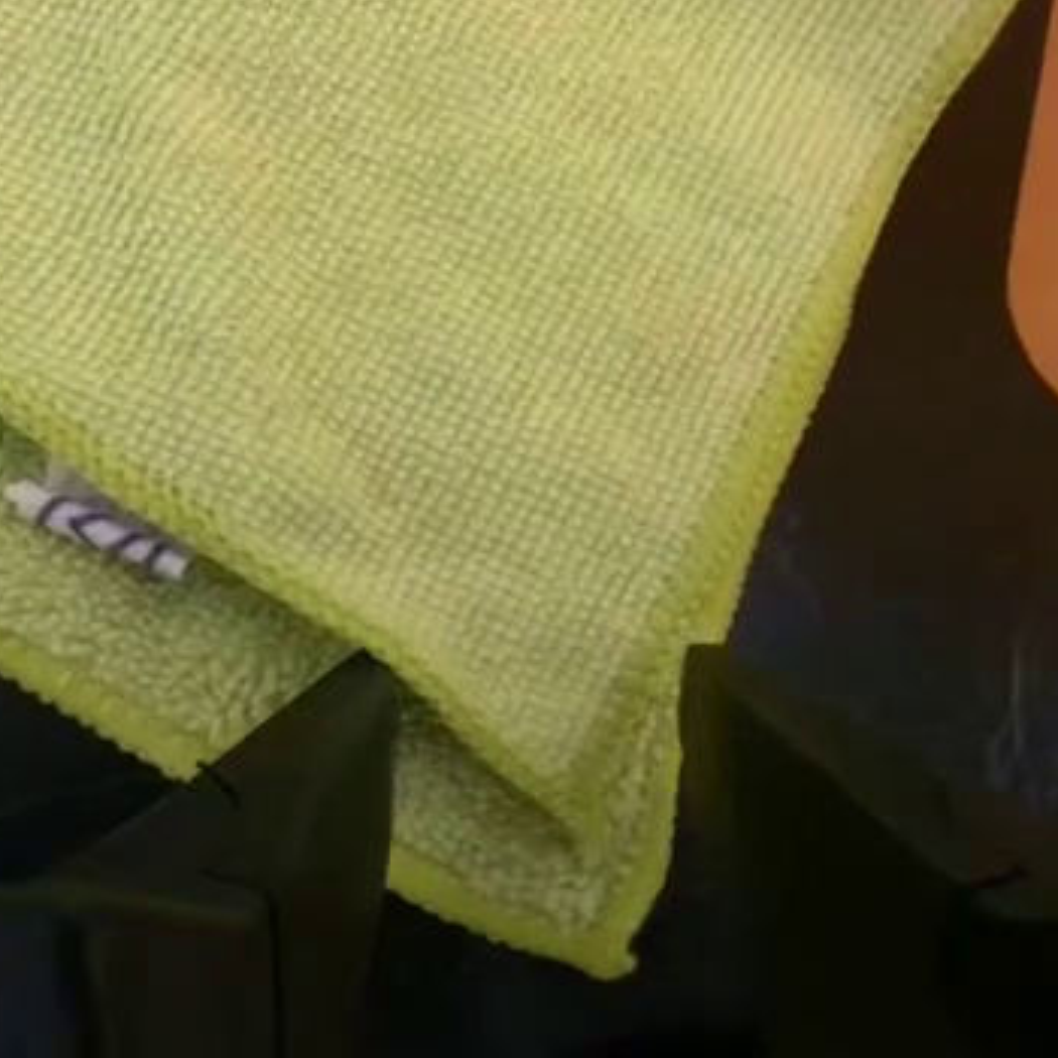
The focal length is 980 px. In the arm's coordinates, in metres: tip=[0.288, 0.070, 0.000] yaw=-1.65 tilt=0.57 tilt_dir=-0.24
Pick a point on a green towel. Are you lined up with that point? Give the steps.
Green towel: pixel (367, 252)
Going straight down, the gripper lands at: (528, 685)
Gap right in the image ~ -0.019 m
Gap up in the image ~ 0.053 m
Image right, in the arm's axes = (cos(yaw), sin(yaw)) = (cos(-1.65), sin(-1.65)) = (-0.079, -0.997)
Image up, in the arm's axes = (-sin(yaw), cos(yaw)) = (0.997, -0.079)
Move = gap right * image right + gap up * image up = -0.019 * (-0.079, -0.997) + 0.053 * (0.997, -0.079) = (0.054, 0.015) m
Target = tip + move = (0.288, 0.070) + (0.054, 0.015) = (0.342, 0.085) m
Length of the move = sqrt(0.054**2 + 0.015**2) = 0.056 m
Lined up (within 0.02 m)? 0.056 >= 0.02, so no
